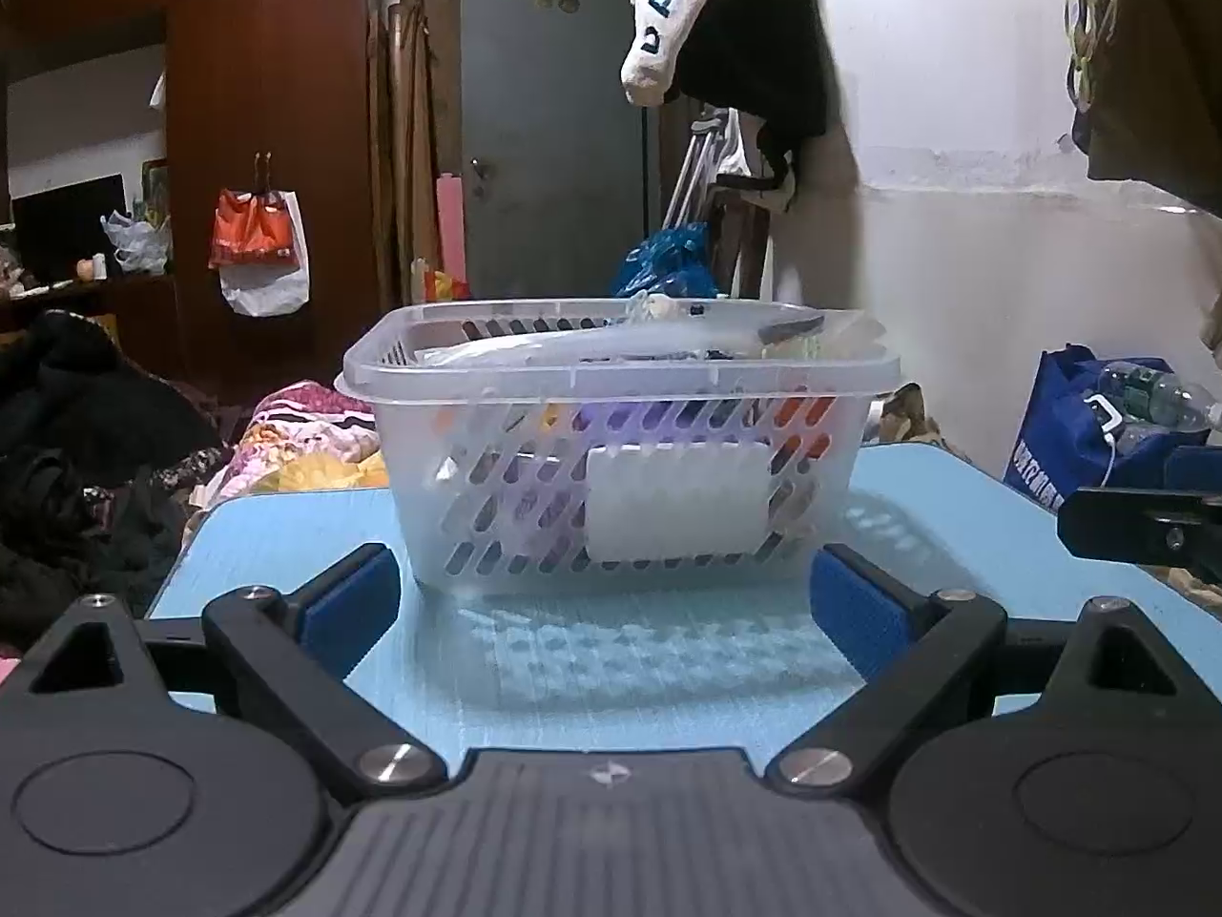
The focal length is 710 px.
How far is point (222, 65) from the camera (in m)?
2.061
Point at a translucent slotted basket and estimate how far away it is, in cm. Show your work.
Pixel: (590, 478)
Edge pixels: (382, 450), (860, 437)
Span in pixels = √((860 - 382)² + (450 - 437)²) = 478 px
Real span ≈ 24.5 cm
Distance from the camera = focal length · real span / span in pixels = 710 · 24.5 / 478 = 36.4 cm
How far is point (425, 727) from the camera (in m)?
0.267
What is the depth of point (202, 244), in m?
2.229
